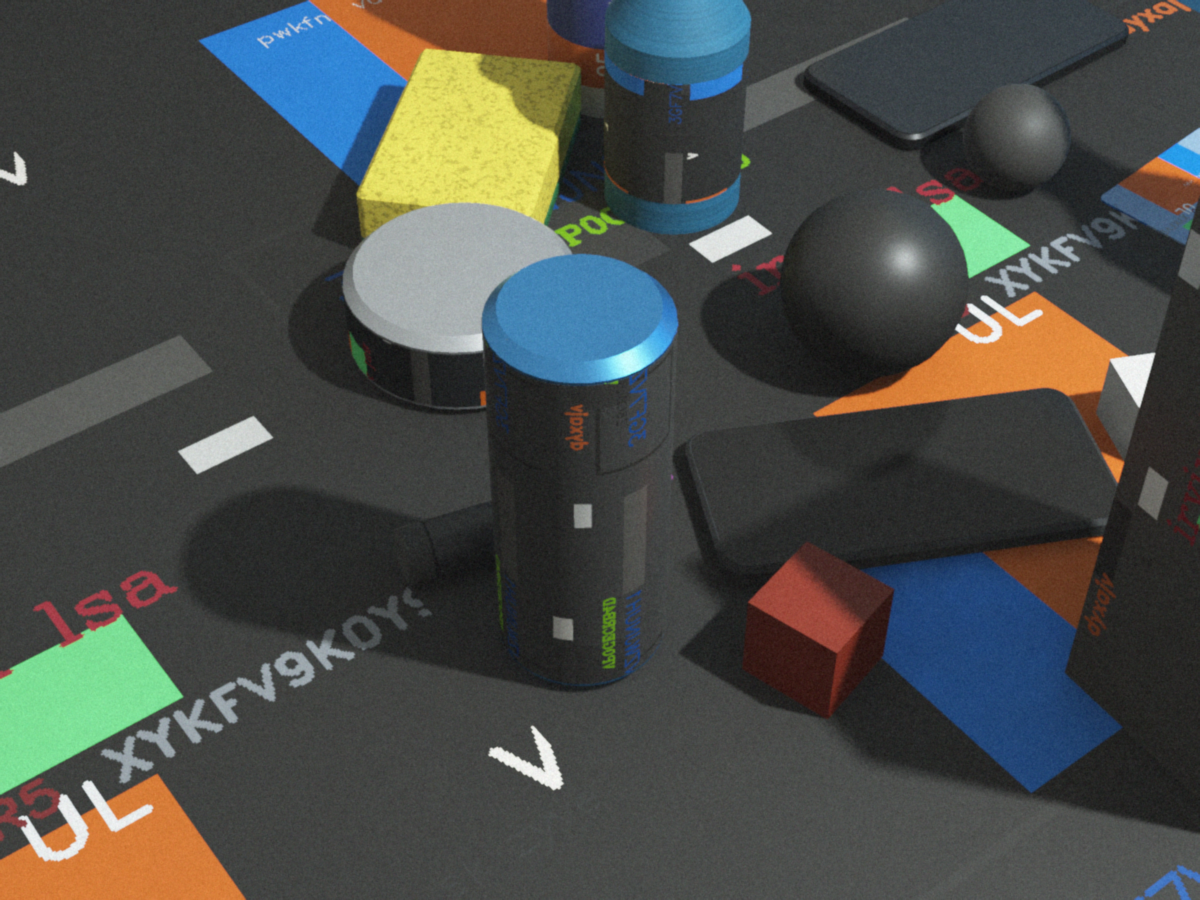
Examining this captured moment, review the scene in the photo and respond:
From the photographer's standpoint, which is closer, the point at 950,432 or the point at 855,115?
the point at 950,432

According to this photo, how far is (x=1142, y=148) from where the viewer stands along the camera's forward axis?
0.78 m

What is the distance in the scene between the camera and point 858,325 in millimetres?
632

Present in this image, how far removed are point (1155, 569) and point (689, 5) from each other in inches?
11.05

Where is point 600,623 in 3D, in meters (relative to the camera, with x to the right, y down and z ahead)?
(0.000, 0.052, 0.546)

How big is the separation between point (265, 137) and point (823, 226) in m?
0.27

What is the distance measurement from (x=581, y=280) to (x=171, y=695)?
0.19 m

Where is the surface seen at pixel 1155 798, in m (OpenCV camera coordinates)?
(0.164, 0.103, 0.541)

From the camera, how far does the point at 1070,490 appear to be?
0.62 meters

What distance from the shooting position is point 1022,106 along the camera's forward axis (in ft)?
2.38

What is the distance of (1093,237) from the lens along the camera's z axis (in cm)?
73.3

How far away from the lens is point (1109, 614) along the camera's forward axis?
1.778 feet

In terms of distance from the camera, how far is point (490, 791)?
542 millimetres

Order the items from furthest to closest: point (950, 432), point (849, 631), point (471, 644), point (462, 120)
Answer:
point (462, 120)
point (950, 432)
point (471, 644)
point (849, 631)

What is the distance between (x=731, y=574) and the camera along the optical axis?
1.961 ft

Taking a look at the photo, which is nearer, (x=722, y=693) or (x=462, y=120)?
(x=722, y=693)

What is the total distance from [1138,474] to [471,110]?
344mm

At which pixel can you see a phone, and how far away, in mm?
[901,482], 623 mm
